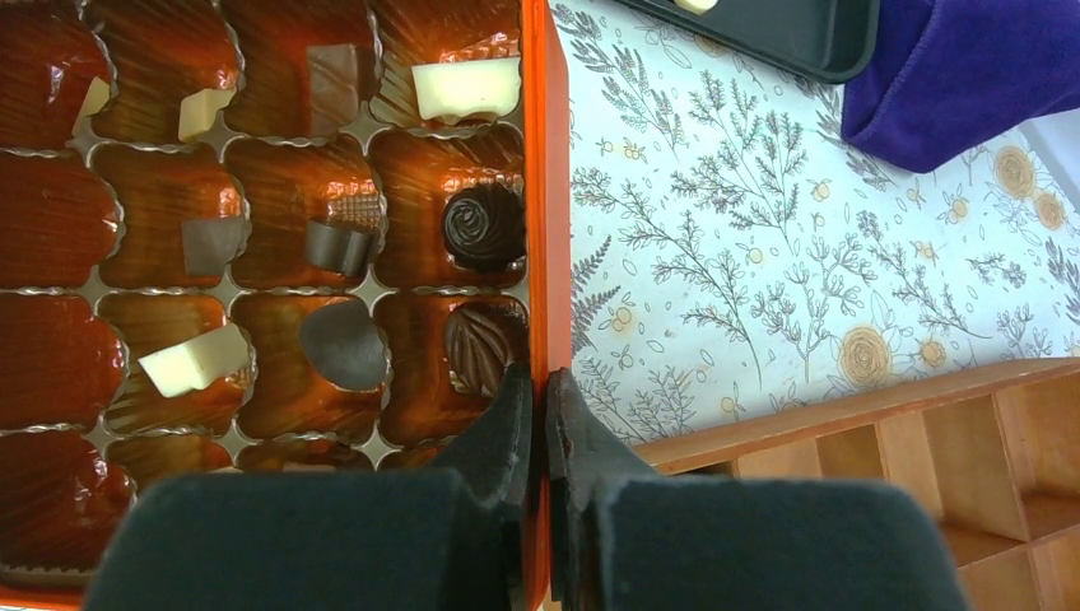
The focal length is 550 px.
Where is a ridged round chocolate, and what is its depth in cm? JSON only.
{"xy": [485, 209], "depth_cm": 17.0}
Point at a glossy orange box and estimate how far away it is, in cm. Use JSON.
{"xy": [99, 287], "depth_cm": 18.0}
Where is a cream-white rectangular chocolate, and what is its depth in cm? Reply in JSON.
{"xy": [466, 89], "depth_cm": 16.6}
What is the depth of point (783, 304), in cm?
32.8
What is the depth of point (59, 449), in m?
0.181
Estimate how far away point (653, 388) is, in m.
0.298
